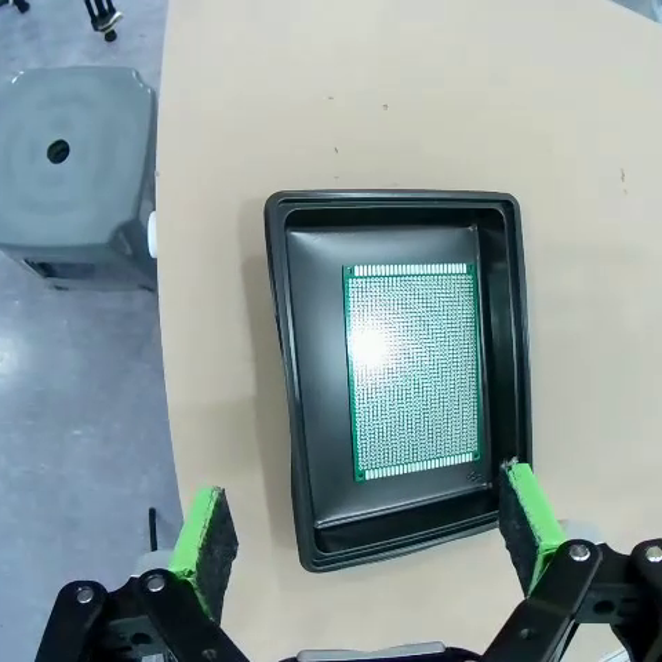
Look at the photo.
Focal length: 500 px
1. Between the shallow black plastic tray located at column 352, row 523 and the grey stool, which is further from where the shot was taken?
the grey stool
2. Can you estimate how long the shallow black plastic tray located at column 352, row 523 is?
189 millimetres
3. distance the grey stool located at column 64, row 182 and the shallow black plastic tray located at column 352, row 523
633 millimetres
